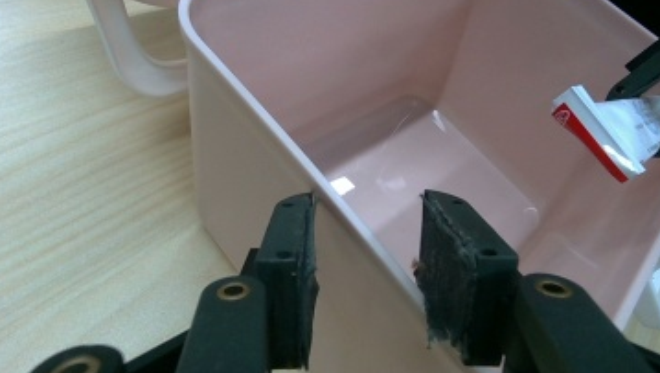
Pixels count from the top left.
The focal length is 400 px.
I'm trying to tell which is farther from the camera, the white handle @ (x=124, y=54) or the tube @ (x=611, y=127). -> The white handle.
Measure how far the white handle @ (x=124, y=54) and the tube @ (x=611, y=127) are from each other. A rough figure will do. -> 22 cm.
how far between the surface at (x=50, y=258) and the surface at (x=46, y=225)
A rough figure will do. -> 2 cm.
What distance is the surface at (x=611, y=68) from the camera at? A rough figure will do. -> 22 cm.
Which is farther from the spot the photo was taken from, the surface at (x=445, y=219) or the surface at (x=401, y=63)? -> The surface at (x=401, y=63).
Estimate the camera's range to the surface at (x=8, y=24). A rough figure will do. -> 26 cm.
Which one is closer to the lens, the surface at (x=50, y=258) or the surface at (x=289, y=289), in this image? -> The surface at (x=289, y=289).
Camera distance of the surface at (x=46, y=225)? A rough figure will do. -> 20 cm.
